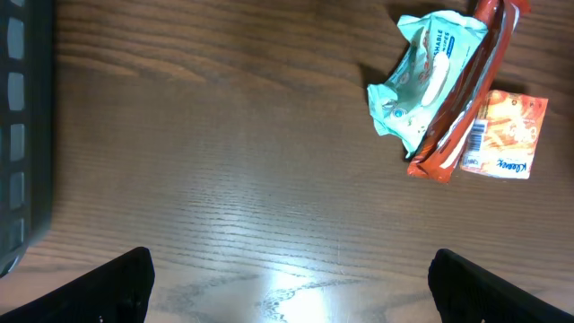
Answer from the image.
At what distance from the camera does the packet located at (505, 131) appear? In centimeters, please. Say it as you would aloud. twenty-five centimetres
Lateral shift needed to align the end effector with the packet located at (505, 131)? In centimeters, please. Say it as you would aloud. right nineteen centimetres
